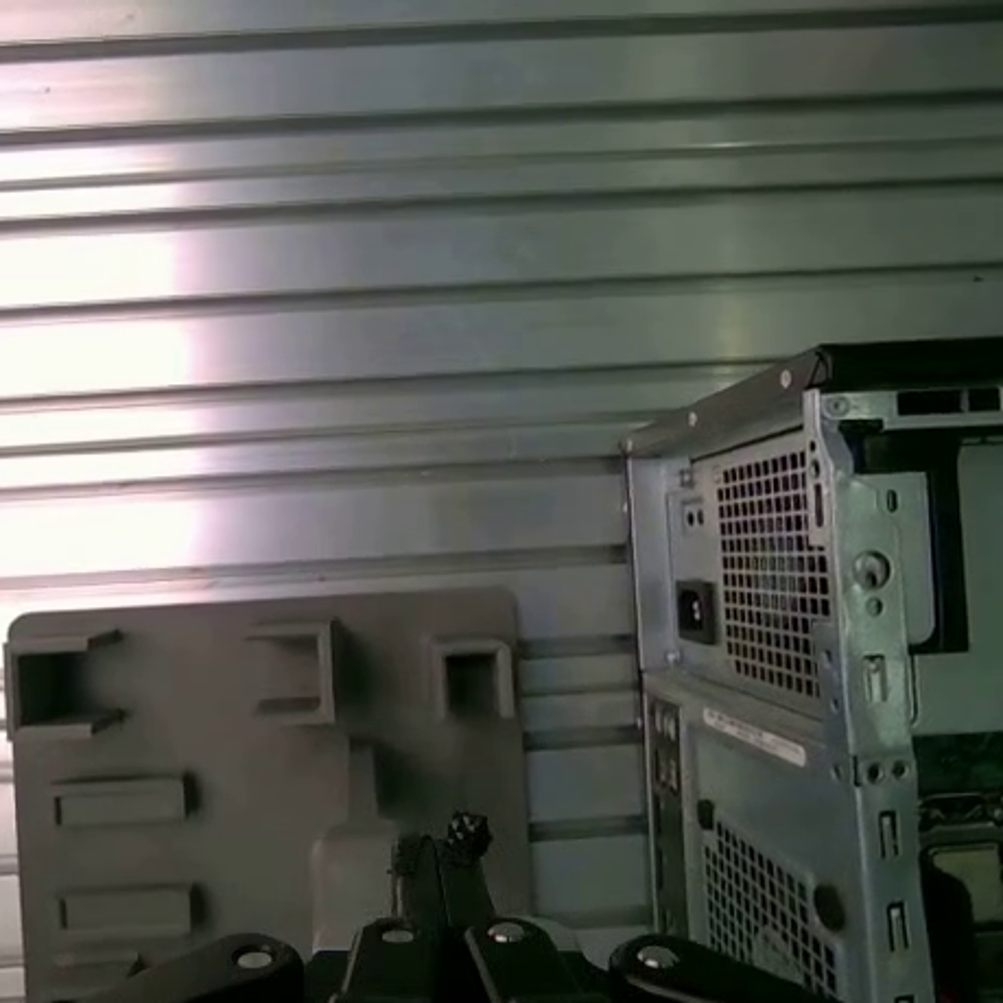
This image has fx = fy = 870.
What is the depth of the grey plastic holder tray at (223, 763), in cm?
37.3
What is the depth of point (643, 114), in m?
0.39
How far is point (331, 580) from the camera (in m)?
0.38
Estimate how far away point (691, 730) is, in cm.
31.7
